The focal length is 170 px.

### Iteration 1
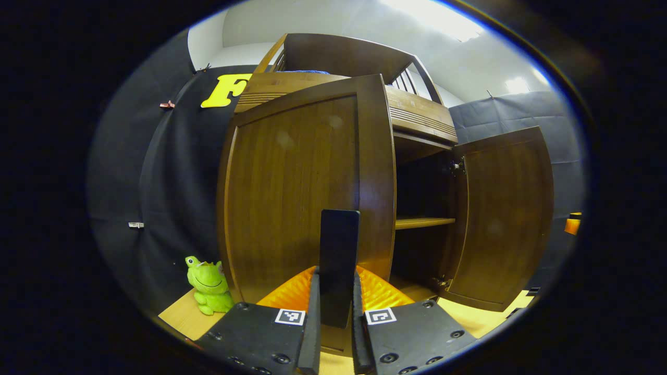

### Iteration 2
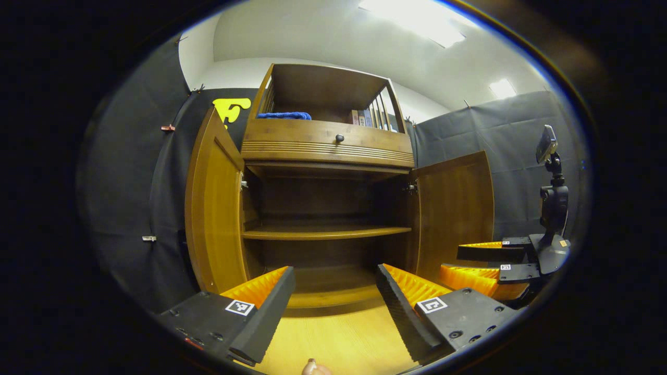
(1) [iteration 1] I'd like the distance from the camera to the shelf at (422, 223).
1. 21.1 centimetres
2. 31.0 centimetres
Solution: 2.
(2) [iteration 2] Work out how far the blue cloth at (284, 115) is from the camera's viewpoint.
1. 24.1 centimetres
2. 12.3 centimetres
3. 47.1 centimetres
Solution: 3.
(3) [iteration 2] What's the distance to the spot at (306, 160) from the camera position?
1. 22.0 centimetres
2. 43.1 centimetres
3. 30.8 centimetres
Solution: 2.
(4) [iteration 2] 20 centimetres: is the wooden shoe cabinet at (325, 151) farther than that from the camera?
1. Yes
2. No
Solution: 1.
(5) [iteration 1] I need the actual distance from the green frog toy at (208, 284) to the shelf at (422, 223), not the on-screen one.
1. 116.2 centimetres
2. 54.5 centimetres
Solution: 2.
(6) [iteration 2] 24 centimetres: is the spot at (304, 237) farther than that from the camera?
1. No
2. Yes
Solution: 2.
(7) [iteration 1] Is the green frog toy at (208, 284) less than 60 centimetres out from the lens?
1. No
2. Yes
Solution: 2.
